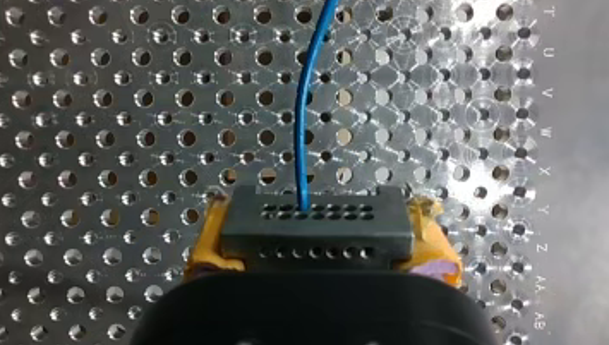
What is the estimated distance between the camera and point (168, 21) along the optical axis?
0.848 ft

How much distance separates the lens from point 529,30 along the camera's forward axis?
260 mm

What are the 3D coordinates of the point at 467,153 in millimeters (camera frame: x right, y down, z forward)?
(85, -10, 265)

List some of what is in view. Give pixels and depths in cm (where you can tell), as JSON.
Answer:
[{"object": "grey connector block", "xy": [311, 213], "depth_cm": 12.2}, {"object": "blue cable", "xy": [301, 103]}]

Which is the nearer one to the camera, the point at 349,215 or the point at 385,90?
the point at 349,215

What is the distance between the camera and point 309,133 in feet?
0.867

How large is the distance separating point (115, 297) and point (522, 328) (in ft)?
0.709

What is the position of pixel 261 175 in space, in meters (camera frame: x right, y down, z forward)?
(-0.022, 0.002, 0.265)

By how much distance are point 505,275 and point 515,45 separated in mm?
119

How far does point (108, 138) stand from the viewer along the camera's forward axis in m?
0.264

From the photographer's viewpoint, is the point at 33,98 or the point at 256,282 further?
the point at 33,98

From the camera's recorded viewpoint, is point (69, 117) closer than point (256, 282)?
No

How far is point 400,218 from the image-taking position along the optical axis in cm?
12.0

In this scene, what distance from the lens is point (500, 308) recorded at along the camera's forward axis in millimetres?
271

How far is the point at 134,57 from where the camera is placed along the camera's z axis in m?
0.260

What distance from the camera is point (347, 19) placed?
259 millimetres

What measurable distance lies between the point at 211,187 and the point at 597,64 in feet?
0.680

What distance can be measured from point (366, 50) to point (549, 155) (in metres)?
0.110
